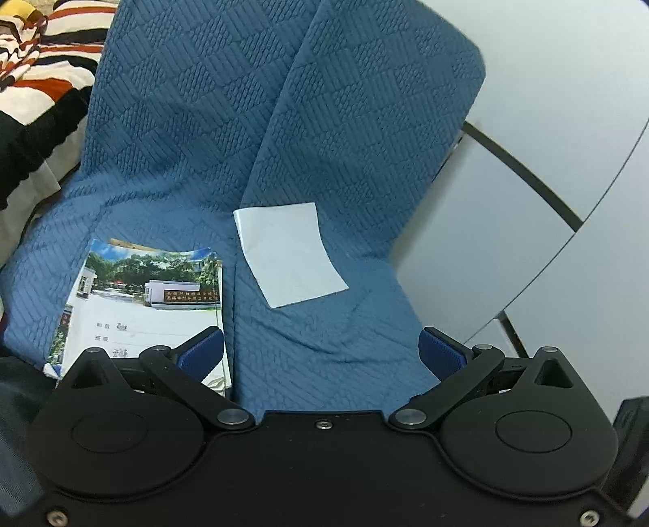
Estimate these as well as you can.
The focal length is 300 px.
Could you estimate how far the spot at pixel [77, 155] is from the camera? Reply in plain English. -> The distance from the camera to the spot at pixel [77, 155] comes out to 44.6 centimeters.
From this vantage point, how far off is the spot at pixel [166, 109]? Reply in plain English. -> In this image, the depth of the spot at pixel [166, 109] is roughly 44.5 centimeters.
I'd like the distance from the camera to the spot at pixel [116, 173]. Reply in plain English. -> In this image, the depth of the spot at pixel [116, 173] is roughly 48.8 centimeters.
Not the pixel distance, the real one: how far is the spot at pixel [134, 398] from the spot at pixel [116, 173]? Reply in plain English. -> The spot at pixel [134, 398] and the spot at pixel [116, 173] sit about 60.0 centimeters from each other.
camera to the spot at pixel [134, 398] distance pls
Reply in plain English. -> The z-distance from the camera to the spot at pixel [134, 398] is 5.8 centimeters.
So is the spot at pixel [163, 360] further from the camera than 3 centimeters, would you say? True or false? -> True.
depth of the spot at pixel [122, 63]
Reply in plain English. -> The z-distance from the camera to the spot at pixel [122, 63] is 37.0 centimeters.
